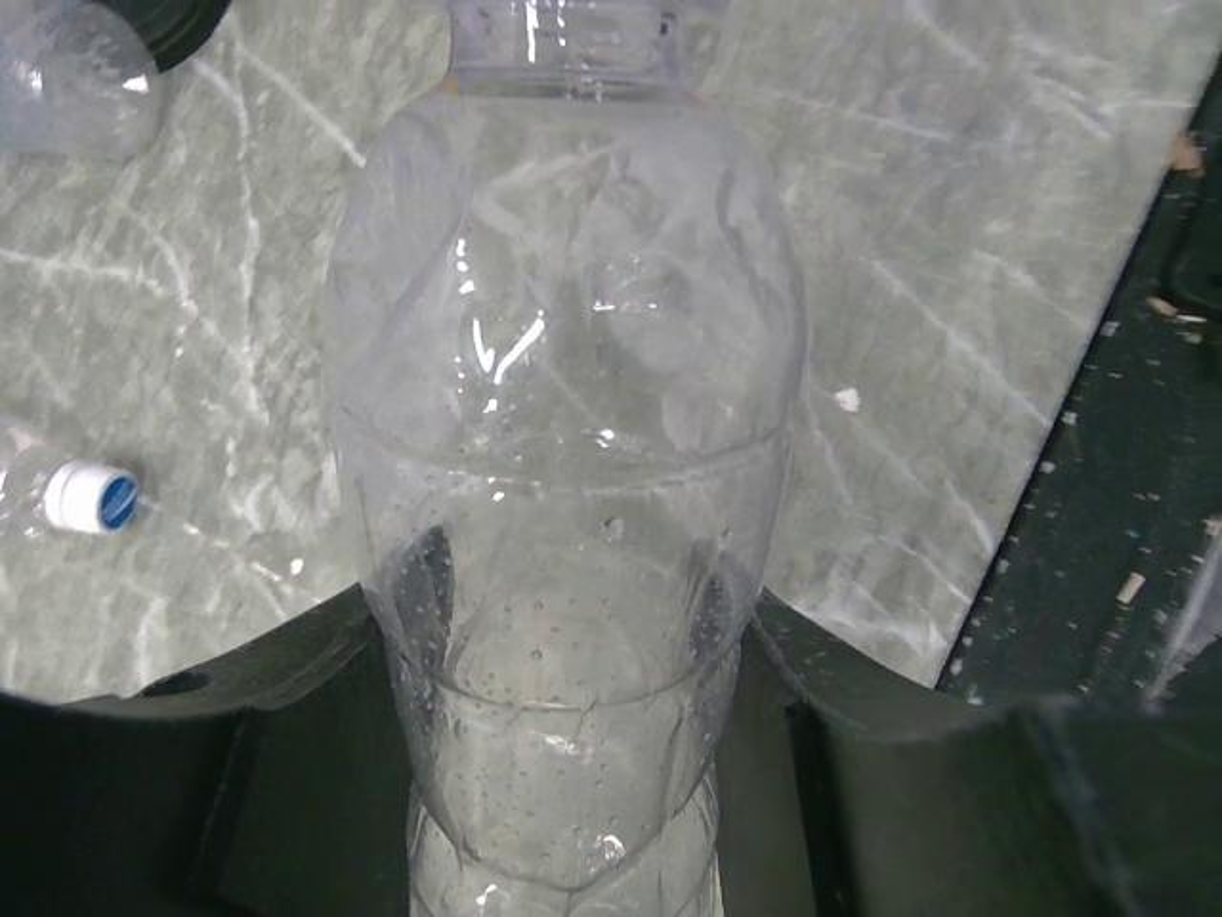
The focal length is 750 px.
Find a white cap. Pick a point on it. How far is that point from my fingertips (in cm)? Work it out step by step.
Where the fingertips would meet: at (578, 552), depth ~ 14.9 cm
White cap: at (90, 497), depth ~ 31.8 cm
Forward = object depth - fingertip depth = 31.8 - 14.9 = 16.9 cm
Right of the fingertips ~ -21.6 cm
Down from the fingertips ~ -0.3 cm
Total distance = sqrt(forward**2 + right**2 + down**2) = sqrt(16.9**2 + (-21.6)**2 + (-0.3)**2) = 27.4 cm
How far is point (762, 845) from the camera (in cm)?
7.8
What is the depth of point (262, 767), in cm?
6.2
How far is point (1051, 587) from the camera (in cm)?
27.3
